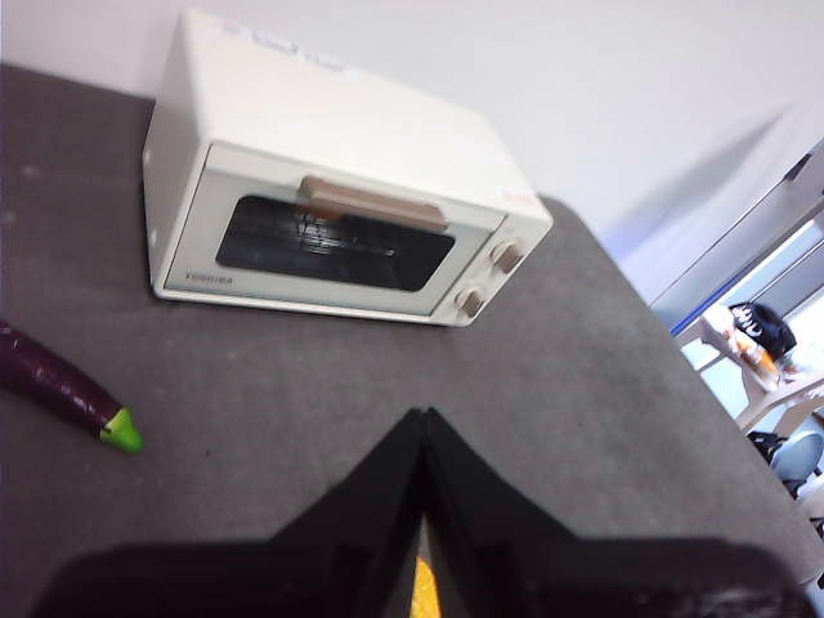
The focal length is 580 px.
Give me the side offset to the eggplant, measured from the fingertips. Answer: left 27.3 cm
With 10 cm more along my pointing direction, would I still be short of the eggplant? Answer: yes
